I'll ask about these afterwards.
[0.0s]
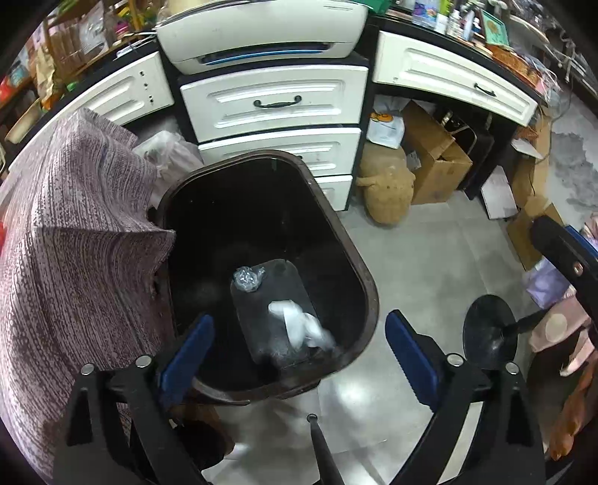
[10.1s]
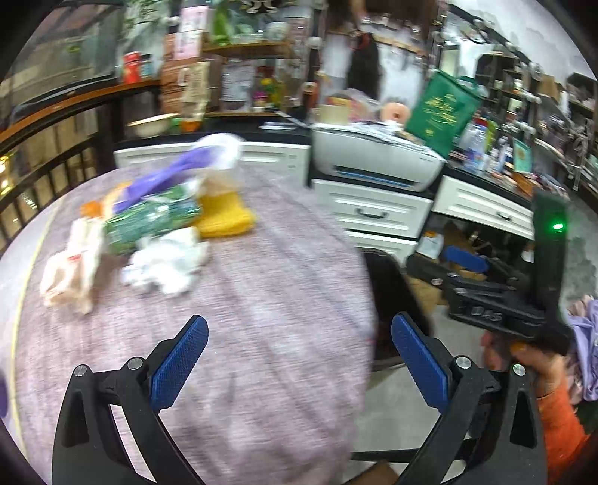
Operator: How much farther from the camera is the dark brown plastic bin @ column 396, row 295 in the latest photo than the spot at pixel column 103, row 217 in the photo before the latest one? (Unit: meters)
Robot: 0.389 m
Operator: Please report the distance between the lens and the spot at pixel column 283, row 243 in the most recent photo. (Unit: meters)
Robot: Around 0.275 m
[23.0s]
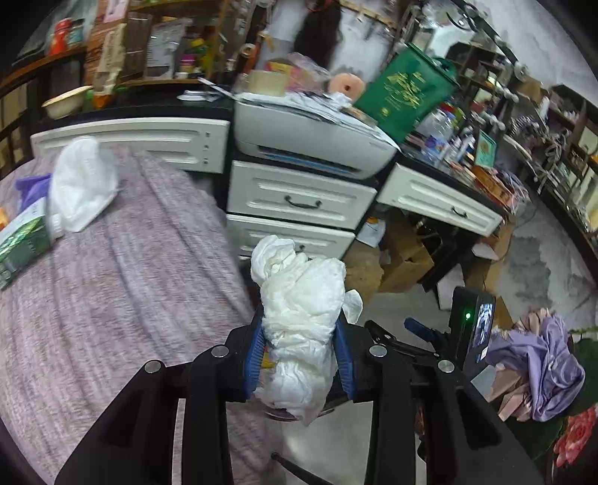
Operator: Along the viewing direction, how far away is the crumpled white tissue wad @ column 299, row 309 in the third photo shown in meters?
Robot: Around 0.107 m
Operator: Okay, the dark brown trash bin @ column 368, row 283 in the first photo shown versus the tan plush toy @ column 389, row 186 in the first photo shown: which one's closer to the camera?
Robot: The dark brown trash bin
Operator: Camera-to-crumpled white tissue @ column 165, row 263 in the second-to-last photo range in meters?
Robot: Around 0.192 m
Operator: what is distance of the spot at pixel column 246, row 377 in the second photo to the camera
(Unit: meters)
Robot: Around 0.150 m
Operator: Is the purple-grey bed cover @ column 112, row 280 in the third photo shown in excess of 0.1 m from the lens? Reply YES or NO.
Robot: YES
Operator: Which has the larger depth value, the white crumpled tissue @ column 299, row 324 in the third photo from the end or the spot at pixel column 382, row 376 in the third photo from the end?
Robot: The spot at pixel column 382, row 376 in the third photo from the end
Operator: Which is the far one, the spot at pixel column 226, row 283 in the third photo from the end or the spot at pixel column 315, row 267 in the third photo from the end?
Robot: The spot at pixel column 226, row 283 in the third photo from the end
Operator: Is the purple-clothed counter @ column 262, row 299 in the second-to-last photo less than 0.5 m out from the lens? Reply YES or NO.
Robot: YES
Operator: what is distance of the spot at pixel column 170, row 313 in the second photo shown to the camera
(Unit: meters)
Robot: Around 0.183 m
